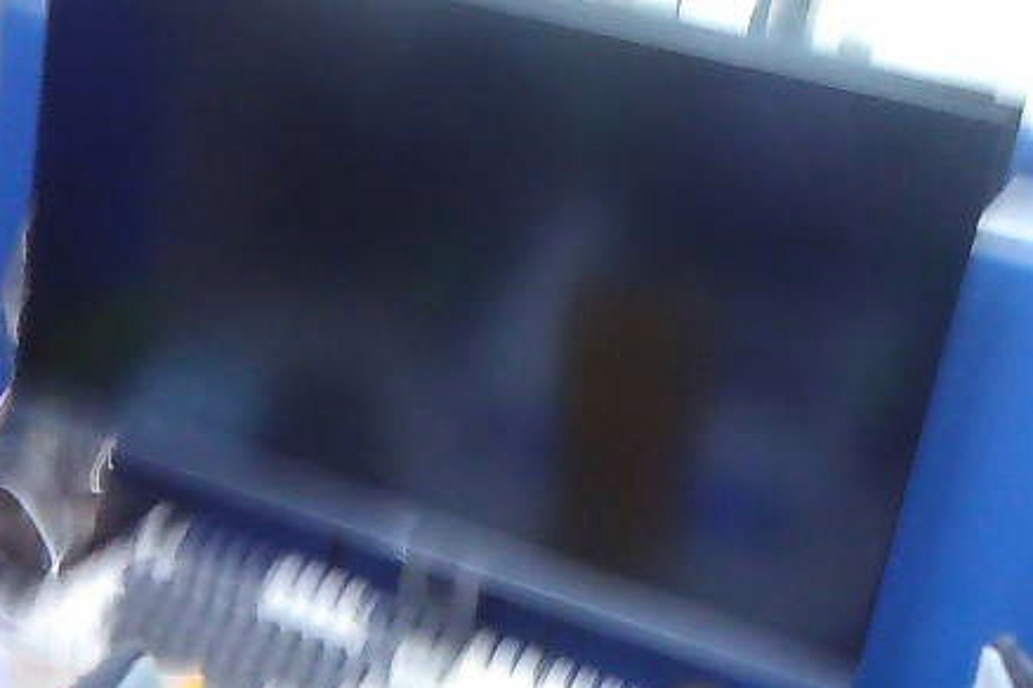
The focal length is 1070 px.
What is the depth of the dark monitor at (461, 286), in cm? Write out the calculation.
Real size ≈ 60.4 cm
Endpoints: (36, 188), (928, 394)
Size in pixels = sqrt((928 - 36)^2 + (394 - 188)^2) = 915 px
Distance = focal length * real size / size in pixels = 1070 * 60.4 / 915 = 70.6 cm
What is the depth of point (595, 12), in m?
0.60
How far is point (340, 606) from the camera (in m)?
0.81
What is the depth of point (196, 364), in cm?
73.0
